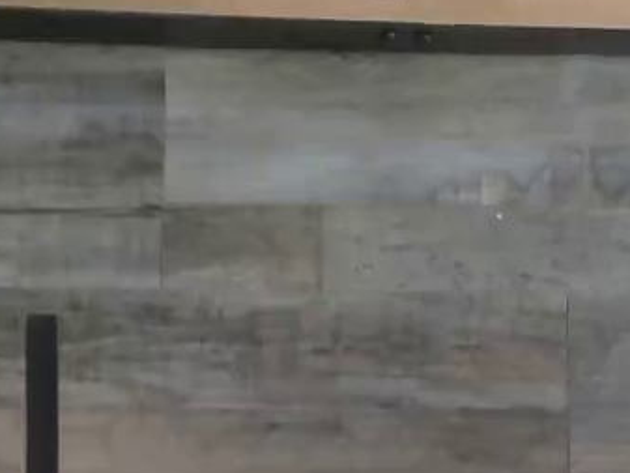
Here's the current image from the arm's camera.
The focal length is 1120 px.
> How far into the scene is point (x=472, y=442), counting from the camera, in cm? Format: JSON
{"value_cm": 68.1}
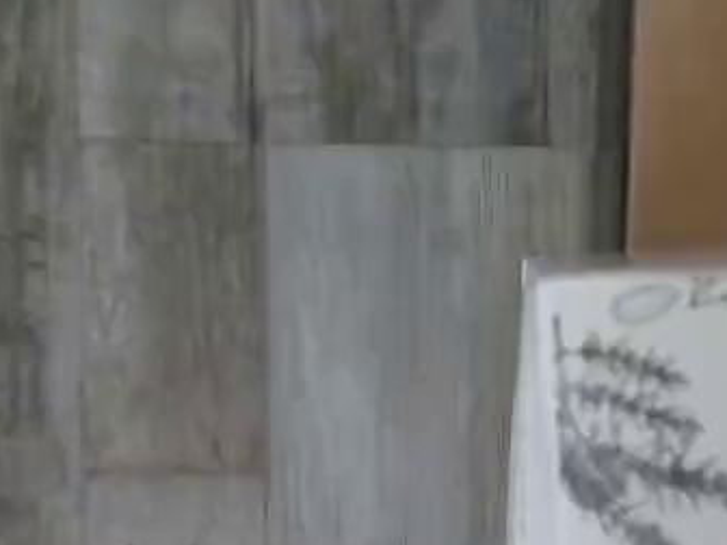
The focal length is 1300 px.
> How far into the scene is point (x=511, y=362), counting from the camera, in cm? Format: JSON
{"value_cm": 38.3}
